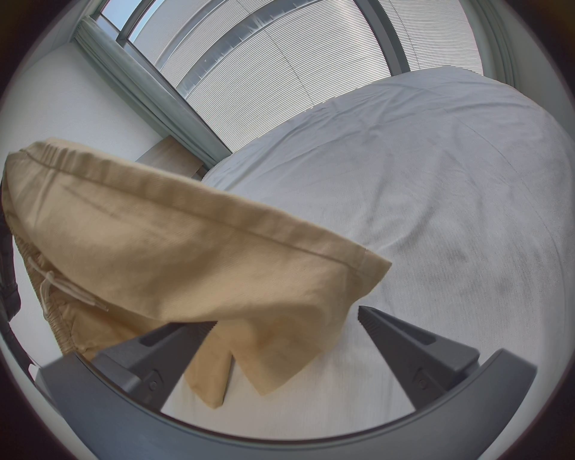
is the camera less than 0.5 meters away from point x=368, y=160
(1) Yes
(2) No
1
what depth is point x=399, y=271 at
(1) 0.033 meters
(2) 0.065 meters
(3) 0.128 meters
3
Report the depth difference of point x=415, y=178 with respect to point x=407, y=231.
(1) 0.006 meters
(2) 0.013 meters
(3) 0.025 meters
3
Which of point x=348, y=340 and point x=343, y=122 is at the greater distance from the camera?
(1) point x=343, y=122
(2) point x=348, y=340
1
